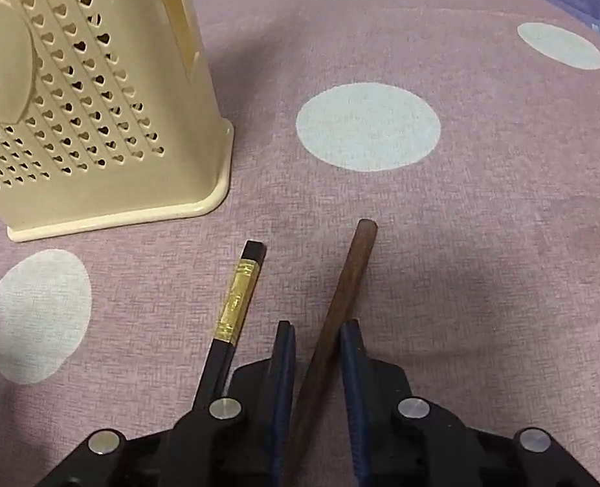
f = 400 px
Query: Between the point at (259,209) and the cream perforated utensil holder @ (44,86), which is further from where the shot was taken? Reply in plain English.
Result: When the cream perforated utensil holder @ (44,86) and the point at (259,209) are compared by camera distance, the farther is the point at (259,209).
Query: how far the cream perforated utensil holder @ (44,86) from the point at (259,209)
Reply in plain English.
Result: From the cream perforated utensil holder @ (44,86) to the point at (259,209) it is 3.9 inches.
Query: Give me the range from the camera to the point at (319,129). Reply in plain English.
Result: From the look of it, the point at (319,129) is 7.4 inches from the camera.
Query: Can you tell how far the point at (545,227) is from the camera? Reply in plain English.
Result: The distance between the camera and the point at (545,227) comes out to 5.6 inches.
